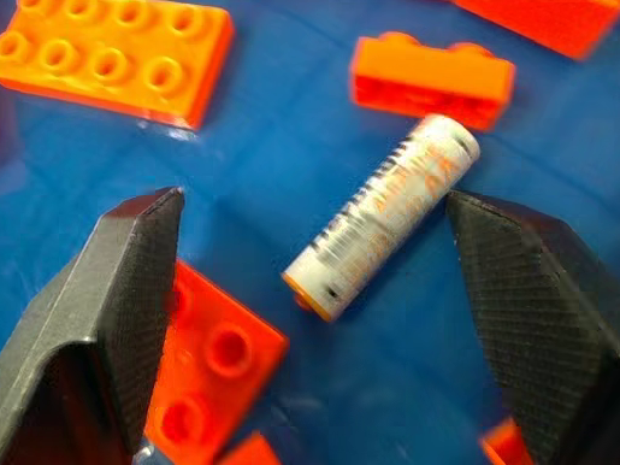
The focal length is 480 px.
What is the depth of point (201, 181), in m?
0.120
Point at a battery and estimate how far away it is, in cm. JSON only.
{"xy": [402, 190], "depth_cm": 9.8}
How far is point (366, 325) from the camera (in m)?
0.101
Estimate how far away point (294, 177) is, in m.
0.116
